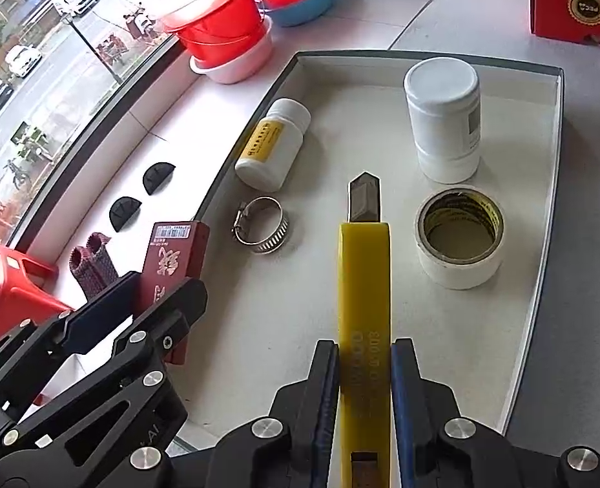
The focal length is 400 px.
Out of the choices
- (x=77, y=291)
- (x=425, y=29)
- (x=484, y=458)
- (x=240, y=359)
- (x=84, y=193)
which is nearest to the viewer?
(x=484, y=458)

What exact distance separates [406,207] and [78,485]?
0.216 m

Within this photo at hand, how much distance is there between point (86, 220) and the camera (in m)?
1.342

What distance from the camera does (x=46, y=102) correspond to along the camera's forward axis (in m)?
1.194

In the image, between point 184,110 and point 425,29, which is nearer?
point 425,29

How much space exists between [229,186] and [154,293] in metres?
0.113

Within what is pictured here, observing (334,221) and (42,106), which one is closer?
(334,221)

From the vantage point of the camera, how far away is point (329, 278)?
0.764 feet

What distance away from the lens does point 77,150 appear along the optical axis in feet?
4.075

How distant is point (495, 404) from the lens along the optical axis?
168mm

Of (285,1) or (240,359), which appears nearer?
(240,359)

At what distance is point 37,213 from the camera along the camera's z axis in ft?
3.960

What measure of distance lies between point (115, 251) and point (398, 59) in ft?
2.667

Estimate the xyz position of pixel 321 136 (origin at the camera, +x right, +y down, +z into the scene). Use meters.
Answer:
(0.014, -0.079, 0.287)

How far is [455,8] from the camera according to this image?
1.029 ft

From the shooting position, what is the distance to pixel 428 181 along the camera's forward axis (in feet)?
0.771

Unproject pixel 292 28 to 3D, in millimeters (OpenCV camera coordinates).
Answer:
(-54, -820, 1368)

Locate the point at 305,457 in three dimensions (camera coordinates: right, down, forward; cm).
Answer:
(0.0, 4.3, 7.2)

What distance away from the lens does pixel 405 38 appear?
1.025 feet

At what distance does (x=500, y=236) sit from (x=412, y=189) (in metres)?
0.075

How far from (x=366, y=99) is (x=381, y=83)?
0.018 m

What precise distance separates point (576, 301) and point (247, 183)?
0.224 m

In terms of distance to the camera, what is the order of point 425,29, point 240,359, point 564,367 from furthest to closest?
point 425,29 > point 240,359 > point 564,367
